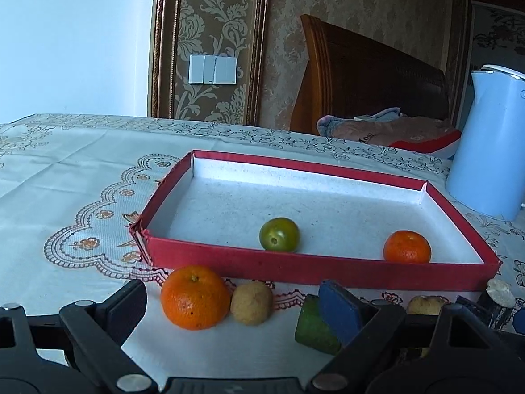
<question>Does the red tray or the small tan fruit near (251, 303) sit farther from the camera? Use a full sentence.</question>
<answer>Checking the red tray against the small tan fruit near (251, 303), the farther from the camera turns out to be the red tray.</answer>
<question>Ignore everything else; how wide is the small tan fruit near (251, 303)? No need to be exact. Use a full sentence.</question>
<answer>The small tan fruit near (251, 303) is approximately 28 millimetres in width.</answer>
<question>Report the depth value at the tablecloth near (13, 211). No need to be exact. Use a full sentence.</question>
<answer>The camera is separated from the tablecloth by 301 millimetres.</answer>
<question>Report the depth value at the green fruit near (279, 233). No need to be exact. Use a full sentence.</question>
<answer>The scene depth at the green fruit near (279, 233) is 266 millimetres.</answer>
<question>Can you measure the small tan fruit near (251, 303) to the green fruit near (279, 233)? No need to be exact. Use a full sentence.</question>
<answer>Between the small tan fruit near (251, 303) and the green fruit near (279, 233), the distance is 79 millimetres.</answer>
